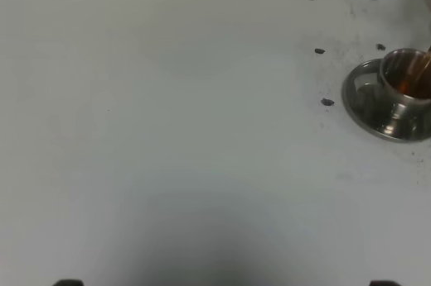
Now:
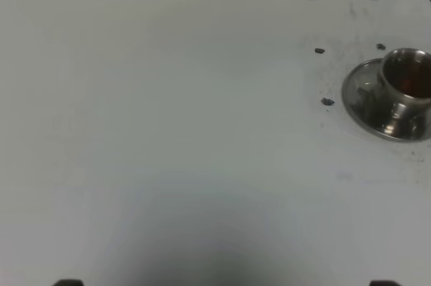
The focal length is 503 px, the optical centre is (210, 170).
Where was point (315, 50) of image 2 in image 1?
[315, 50]
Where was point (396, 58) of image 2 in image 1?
[396, 58]
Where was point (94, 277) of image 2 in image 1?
[92, 276]
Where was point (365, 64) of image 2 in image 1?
[365, 65]
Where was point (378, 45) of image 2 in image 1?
[378, 46]
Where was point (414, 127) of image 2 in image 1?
[414, 128]
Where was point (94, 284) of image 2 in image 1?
[93, 284]
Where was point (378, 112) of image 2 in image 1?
[378, 112]
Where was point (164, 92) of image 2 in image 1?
[164, 93]
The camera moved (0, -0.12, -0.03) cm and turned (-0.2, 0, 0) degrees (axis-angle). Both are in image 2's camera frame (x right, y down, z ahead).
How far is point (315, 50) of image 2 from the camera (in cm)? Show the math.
In image 1: (315, 50)
Lens distortion: small
Without the rotation = (315, 50) rotated by (0.2, 0, 0) degrees = (315, 48)
Parallax in y = 48 - 50 = -2 px, too small to triangulate
Depth by eye ~ 46.6 cm
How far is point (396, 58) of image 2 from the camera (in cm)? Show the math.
In image 1: (396, 58)
Lens distortion: small
Without the rotation = (396, 58) rotated by (0.2, 0, 0) degrees = (396, 56)
Parallax in y = 56 - 58 = -2 px, too small to triangulate
Depth by eye ~ 42.3 cm
